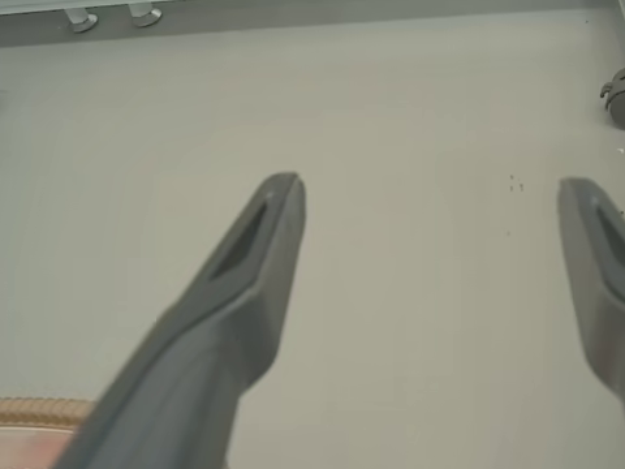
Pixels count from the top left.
<question>Pixel [416, 407] is how far from pixel [600, 102]? (in metres) Return JSON.</question>
<answer>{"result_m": 0.335}</answer>
<question>Has pixel [525, 246] got more than 0.2 metres of space between it and the camera? Return JSON.</question>
<answer>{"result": true}</answer>
<question>Straight-line distance, pixel [449, 240] to pixel [350, 71]? (in metres) Return JSON.</question>
<answer>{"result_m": 0.251}</answer>
<question>I want the one farther from the camera, pixel [600, 102] or pixel [288, 446]. Return JSON.</question>
<answer>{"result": "pixel [600, 102]"}</answer>
<question>Which is nearer to us in this shot, pixel [416, 407] or pixel [350, 71]? Return JSON.</question>
<answer>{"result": "pixel [416, 407]"}</answer>
